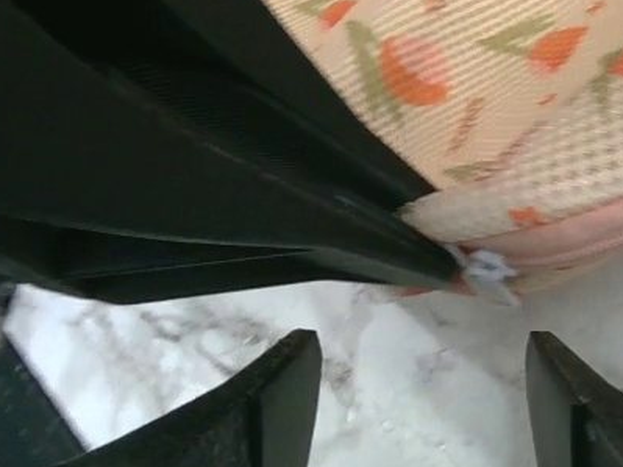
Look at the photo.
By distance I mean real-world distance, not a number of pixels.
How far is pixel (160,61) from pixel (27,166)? Roughly 3.1 cm in a straight line.
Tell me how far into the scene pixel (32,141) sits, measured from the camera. I'd say 8.2 cm.
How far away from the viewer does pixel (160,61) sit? About 10.6 cm from the camera.
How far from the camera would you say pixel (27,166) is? Around 8.2 cm.
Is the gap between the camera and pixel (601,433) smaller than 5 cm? No
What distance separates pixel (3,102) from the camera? I'd estimate 7.8 cm.
